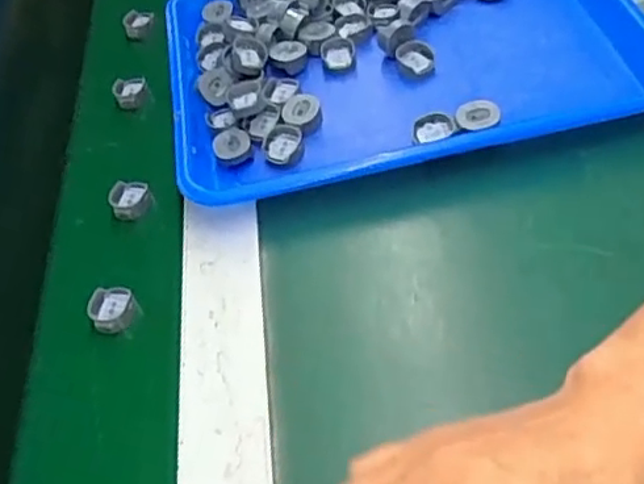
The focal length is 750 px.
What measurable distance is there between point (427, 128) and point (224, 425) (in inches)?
9.10

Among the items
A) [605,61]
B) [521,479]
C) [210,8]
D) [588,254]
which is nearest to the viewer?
[521,479]

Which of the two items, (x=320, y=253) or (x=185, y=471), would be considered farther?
(x=320, y=253)

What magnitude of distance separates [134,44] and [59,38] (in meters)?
0.840

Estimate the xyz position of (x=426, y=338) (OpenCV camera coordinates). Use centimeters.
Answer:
(5.9, 5.5, 43.0)

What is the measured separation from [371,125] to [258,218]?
106 mm

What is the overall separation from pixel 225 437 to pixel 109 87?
318mm

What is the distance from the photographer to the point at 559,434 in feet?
0.961

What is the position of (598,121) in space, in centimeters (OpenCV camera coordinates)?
(17.1, -7.4, 46.2)

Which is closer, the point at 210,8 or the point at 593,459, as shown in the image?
the point at 593,459

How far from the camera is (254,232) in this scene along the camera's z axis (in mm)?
474

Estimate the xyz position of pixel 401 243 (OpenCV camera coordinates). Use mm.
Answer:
(48, 1, 453)

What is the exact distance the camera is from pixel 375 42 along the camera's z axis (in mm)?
559

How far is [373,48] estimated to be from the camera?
55.8cm

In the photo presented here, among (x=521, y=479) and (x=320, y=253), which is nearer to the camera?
(x=521, y=479)

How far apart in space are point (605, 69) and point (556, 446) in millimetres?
322

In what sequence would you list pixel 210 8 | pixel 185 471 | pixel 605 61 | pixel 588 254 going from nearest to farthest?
pixel 185 471 → pixel 588 254 → pixel 605 61 → pixel 210 8

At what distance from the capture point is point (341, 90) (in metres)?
0.537

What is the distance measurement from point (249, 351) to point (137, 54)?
33.1cm

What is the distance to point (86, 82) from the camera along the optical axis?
585 millimetres

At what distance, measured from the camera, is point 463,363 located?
424mm

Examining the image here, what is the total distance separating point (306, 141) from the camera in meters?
0.504

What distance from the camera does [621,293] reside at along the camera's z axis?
416 mm
